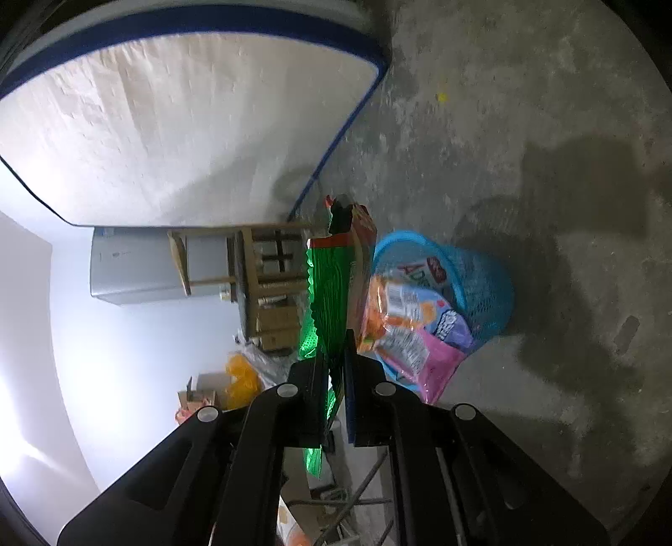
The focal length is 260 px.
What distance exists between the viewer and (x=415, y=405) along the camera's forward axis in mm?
66

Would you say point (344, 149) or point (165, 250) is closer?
point (344, 149)

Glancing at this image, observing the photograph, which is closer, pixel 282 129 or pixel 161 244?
pixel 282 129

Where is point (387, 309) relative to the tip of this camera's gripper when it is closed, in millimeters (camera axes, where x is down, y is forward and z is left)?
(6, 205, -70)

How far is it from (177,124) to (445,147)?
2.959 ft

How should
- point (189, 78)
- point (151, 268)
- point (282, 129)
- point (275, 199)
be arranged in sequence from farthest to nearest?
point (151, 268) > point (275, 199) > point (282, 129) > point (189, 78)

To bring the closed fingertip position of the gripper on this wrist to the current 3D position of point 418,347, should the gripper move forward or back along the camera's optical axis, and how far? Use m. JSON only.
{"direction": "forward", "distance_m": 0.155}

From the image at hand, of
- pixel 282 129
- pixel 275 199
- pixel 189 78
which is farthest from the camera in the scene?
pixel 275 199

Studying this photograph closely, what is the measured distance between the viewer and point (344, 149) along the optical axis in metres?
0.900

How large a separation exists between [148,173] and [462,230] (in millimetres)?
1304

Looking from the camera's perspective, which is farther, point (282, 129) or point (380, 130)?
point (282, 129)

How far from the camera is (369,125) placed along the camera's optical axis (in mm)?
720

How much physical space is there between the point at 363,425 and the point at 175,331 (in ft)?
8.472

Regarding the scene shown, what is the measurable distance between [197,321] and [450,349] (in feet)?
8.000

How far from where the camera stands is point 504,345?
1.283ft

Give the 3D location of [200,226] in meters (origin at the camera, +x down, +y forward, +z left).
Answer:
(-0.353, 1.597, 0.921)

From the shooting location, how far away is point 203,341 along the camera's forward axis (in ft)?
7.204

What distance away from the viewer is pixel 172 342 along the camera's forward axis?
6.783 ft

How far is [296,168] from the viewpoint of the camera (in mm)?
1104

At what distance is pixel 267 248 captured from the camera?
187.5cm

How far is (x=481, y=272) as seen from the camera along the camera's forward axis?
13.39 inches

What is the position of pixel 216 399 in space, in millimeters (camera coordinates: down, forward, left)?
(1143, 2040, 1093)

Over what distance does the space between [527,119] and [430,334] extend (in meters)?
0.391

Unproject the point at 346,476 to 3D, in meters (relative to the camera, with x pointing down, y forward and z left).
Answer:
(1.190, 1.210, -0.078)

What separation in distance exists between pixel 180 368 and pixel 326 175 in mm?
2190

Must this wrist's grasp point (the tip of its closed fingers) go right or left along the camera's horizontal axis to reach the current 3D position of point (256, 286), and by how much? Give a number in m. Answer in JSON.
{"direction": "left", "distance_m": 0.265}

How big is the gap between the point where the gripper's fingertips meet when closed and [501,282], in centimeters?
35.8
